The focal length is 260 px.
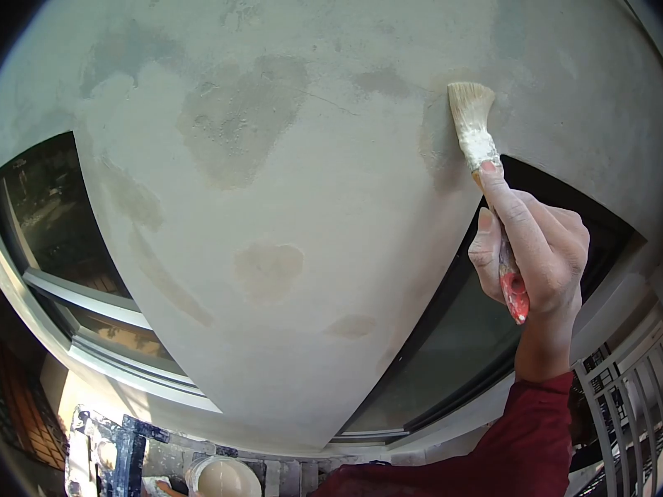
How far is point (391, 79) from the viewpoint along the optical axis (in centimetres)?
15.6

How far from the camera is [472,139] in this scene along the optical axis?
15.9 cm

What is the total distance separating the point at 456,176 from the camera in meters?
0.20

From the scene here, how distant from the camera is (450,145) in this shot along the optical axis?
0.18m

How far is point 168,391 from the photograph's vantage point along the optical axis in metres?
0.74

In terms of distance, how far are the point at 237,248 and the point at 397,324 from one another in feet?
0.78

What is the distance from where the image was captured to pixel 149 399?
2.766 ft

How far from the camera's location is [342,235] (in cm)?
24.6

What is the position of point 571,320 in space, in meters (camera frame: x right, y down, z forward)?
(0.217, 0.065, 0.147)

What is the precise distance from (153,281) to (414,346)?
1.684ft

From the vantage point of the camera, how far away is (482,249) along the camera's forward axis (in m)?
0.14

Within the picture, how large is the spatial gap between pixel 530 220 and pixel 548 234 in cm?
1.6

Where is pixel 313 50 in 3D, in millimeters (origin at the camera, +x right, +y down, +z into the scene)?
(-15, -143, 143)

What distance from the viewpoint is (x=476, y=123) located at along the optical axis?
6.24 inches

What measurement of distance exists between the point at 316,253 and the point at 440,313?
291 millimetres

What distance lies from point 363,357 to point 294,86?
1.304 ft

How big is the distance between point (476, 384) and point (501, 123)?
1.07 meters

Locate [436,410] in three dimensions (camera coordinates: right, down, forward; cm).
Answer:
(54.2, 85.2, 105.8)
